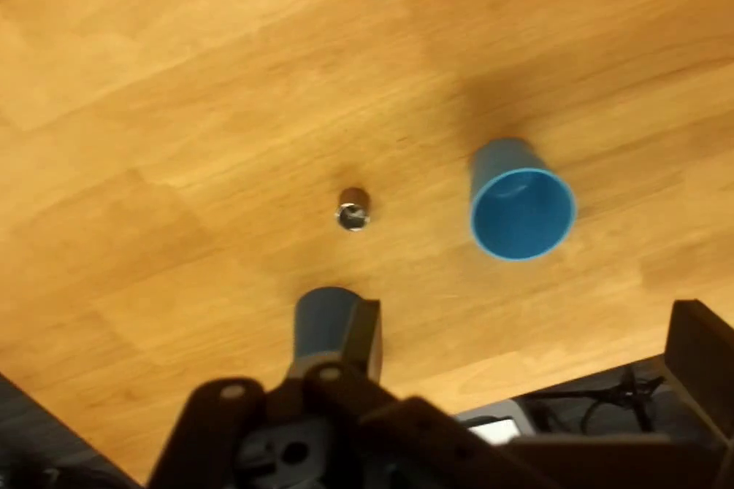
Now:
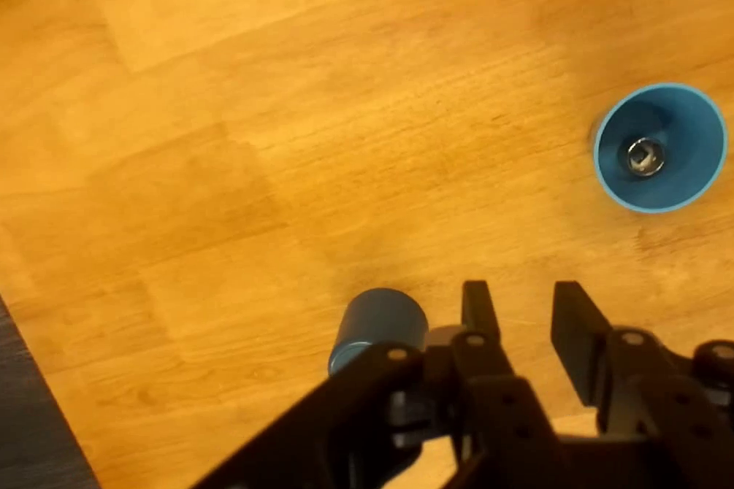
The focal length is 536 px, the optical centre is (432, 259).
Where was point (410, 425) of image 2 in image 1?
on the gripper
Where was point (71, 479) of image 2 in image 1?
hidden
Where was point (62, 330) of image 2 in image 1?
[32, 357]
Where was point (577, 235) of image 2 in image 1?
hidden
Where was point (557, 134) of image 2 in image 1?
[460, 148]
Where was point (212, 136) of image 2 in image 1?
[129, 183]
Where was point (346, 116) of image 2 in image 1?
[258, 152]
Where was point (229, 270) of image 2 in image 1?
[178, 291]
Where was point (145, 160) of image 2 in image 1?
[66, 210]
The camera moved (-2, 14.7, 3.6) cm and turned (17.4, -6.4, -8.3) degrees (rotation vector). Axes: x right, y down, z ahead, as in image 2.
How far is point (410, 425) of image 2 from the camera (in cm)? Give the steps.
Same point in image 1: it moves with the camera, so can't triangulate
Depth: about 11.8 cm
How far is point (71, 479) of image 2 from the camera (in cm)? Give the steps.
Same point in image 1: hidden, so can't triangulate
Depth: about 150.0 cm
